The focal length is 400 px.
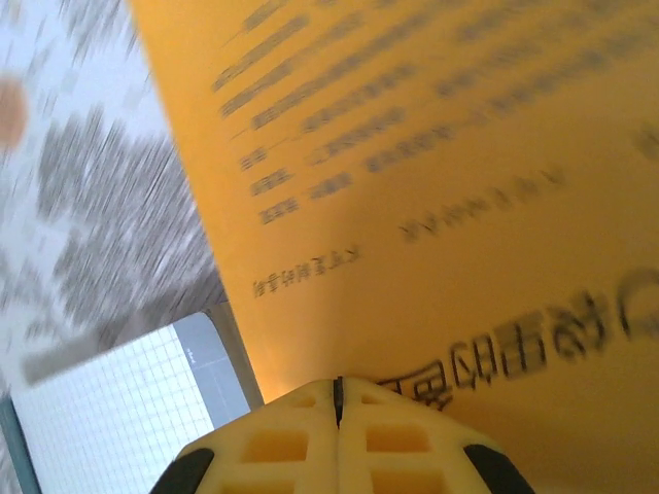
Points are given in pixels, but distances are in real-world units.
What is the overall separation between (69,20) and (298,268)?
0.128m

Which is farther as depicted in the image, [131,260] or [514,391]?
[131,260]

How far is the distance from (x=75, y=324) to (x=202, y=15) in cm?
13.0

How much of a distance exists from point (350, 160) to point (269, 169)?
22 millimetres

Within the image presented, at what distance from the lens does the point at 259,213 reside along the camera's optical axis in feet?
0.340

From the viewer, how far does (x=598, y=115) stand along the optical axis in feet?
0.231

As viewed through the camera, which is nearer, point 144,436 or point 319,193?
point 319,193

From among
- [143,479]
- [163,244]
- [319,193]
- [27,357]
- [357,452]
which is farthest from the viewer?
[27,357]

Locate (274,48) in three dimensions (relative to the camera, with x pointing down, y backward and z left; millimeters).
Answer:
(-49, -99, 14)

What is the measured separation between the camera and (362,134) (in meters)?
0.090

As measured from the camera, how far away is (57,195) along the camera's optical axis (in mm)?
158

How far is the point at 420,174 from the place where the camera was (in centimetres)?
8.4

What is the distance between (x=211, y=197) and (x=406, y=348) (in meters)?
0.066

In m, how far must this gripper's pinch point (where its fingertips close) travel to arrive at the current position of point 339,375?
0.006

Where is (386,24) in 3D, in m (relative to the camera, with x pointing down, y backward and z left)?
(-0.048, -0.086, -0.012)

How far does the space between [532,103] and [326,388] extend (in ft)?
0.227

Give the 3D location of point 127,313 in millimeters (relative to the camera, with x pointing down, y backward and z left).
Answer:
(25, -147, 76)

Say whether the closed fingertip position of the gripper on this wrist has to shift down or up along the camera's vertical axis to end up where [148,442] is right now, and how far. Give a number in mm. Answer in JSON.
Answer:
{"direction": "down", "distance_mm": 38}

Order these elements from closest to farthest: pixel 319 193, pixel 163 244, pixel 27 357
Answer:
pixel 319 193
pixel 163 244
pixel 27 357

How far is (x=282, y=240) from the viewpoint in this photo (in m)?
0.101

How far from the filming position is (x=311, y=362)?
97 mm

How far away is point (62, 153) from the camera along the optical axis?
15.3 centimetres

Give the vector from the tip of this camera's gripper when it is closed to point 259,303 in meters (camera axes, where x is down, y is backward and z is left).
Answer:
(-0.021, -0.011, 0.020)

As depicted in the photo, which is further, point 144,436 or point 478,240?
point 144,436

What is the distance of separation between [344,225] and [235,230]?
32 mm

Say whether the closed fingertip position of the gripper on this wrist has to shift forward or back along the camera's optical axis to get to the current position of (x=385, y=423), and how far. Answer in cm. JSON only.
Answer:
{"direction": "back", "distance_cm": 2.3}

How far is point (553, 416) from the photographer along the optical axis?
0.077 metres
